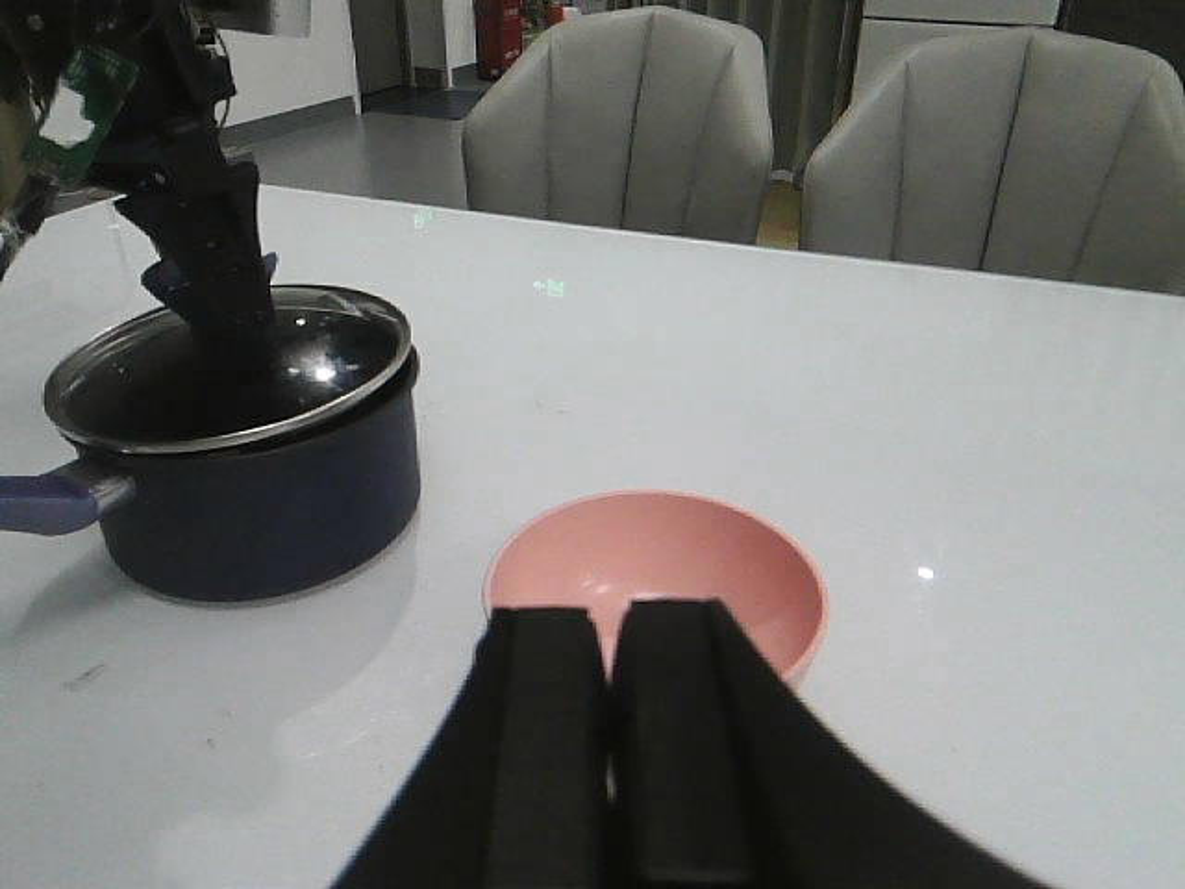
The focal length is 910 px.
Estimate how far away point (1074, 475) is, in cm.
54.5
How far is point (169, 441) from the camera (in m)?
0.392
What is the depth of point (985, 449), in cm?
57.0
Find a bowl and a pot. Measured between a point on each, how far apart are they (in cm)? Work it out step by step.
Bowl: pixel (598, 554), depth ≈ 41.2 cm
Pot: pixel (241, 473), depth ≈ 39.5 cm
Offset across the image ≈ 15.9 cm
Depth offset = 41.2 - 39.5 = 1.7 cm
Distance = √(offset across the image² + depth offset²) = √(15.9² + 1.7²) = 16.0 cm
